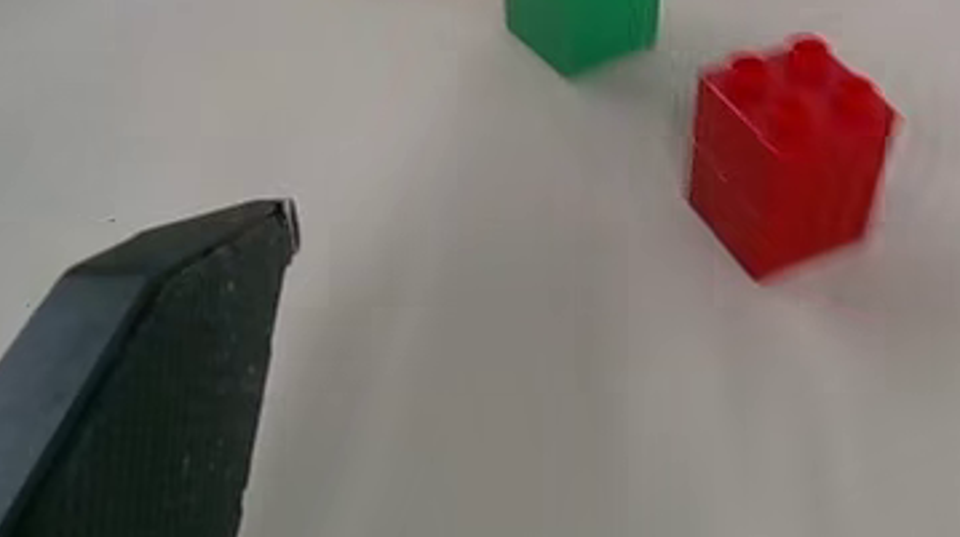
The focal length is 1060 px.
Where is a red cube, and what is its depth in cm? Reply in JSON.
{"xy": [790, 153], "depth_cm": 20.3}
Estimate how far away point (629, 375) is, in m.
0.21
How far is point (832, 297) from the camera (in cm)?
22.3
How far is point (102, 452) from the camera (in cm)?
6.3
